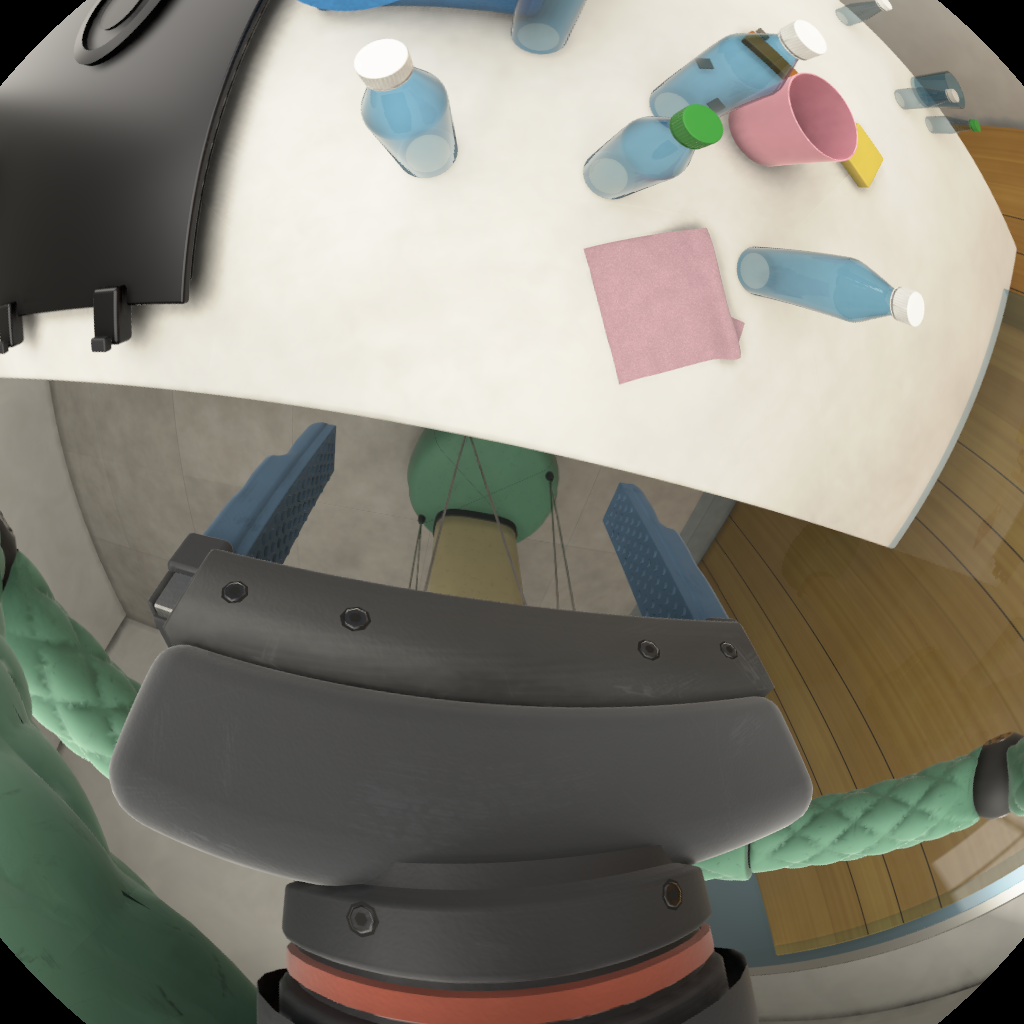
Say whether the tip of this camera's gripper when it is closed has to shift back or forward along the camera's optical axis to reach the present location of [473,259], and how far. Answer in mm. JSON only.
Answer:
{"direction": "forward", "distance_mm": 234}

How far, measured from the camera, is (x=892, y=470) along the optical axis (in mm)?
598

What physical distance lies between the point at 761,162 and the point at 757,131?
0.064 meters

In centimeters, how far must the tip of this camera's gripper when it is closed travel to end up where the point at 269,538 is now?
8.3

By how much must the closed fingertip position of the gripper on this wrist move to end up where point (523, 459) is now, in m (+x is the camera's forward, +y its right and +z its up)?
(1.105, 0.049, 0.151)

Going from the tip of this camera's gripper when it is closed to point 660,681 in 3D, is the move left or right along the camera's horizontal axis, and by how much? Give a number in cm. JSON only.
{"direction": "right", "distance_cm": 3.8}

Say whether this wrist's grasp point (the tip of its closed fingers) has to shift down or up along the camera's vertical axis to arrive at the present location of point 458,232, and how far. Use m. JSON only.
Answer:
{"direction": "up", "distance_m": 0.294}

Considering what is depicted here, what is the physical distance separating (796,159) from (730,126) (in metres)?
0.097

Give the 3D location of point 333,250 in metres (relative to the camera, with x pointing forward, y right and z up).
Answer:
(0.359, -0.204, 0.299)

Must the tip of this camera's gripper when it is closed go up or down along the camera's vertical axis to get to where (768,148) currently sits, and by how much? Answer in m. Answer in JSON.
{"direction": "up", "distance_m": 0.403}

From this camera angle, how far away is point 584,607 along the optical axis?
2009 mm

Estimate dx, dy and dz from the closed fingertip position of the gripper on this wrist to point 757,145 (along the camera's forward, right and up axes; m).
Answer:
(0.112, 0.300, 0.415)

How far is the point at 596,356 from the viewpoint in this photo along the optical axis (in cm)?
46.2

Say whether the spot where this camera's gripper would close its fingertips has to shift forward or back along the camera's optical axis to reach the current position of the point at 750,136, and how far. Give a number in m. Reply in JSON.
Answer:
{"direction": "forward", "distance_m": 0.107}

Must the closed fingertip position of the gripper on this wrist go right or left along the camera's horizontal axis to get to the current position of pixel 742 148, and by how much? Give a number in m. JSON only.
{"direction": "right", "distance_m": 0.297}

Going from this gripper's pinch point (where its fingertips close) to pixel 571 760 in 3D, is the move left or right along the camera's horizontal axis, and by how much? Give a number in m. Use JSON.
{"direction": "right", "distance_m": 0.021}

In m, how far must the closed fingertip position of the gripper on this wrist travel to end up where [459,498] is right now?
1.179

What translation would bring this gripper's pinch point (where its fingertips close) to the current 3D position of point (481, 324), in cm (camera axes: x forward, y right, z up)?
(27.9, -2.3, 20.3)

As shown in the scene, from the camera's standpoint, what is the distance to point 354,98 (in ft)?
0.819

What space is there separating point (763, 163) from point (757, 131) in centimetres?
6.6
